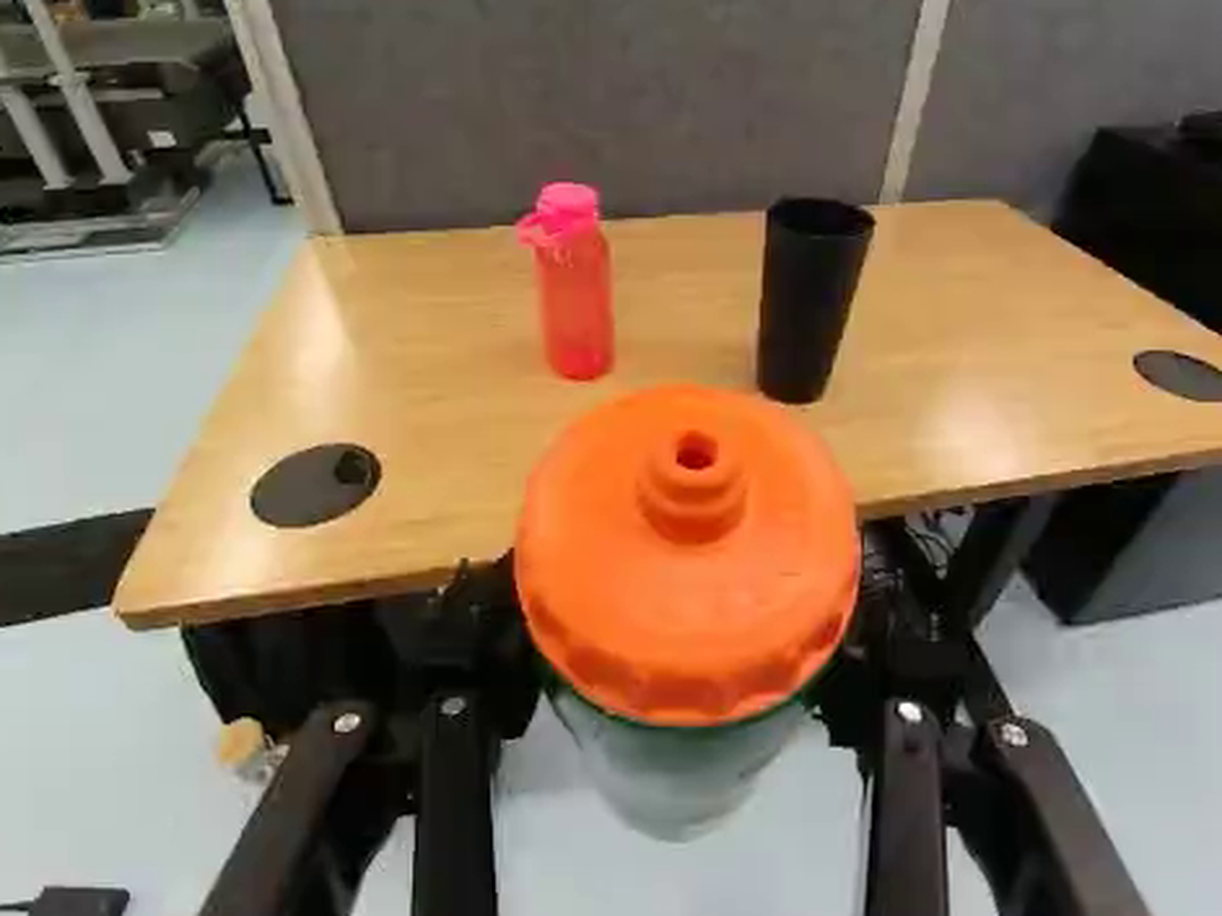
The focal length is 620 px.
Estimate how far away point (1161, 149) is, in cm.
92.5
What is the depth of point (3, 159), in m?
2.189
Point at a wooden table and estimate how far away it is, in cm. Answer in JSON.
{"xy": [426, 419], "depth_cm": 55.5}
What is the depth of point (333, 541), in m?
0.444
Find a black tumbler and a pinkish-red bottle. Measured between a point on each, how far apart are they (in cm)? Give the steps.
Black tumbler: at (815, 302), depth ≈ 51.2 cm
Pinkish-red bottle: at (577, 302), depth ≈ 55.9 cm
Gap across the image ≈ 20.6 cm
Depth gap = 55.9 - 51.2 = 4.7 cm
Total distance = √(gap across the image² + depth gap²) = √(20.6² + 4.7²) = 21.1 cm
